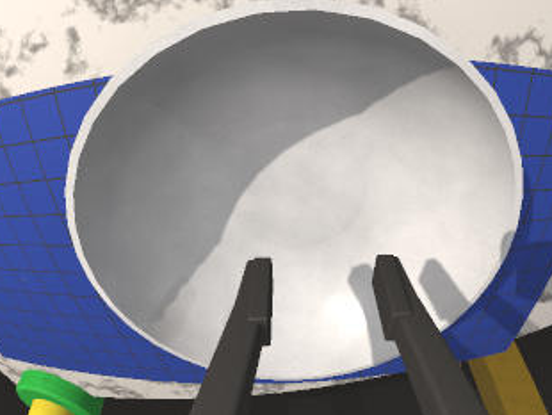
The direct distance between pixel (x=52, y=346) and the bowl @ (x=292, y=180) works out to twenty-four centimetres.
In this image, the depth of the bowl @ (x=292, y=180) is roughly fifteen centimetres.
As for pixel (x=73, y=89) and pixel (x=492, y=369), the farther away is pixel (x=492, y=369).
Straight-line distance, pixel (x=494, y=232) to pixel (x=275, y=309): eleven centimetres.
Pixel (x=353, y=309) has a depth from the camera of seventeen centimetres.
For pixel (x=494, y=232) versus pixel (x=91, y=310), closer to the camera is pixel (x=494, y=232).
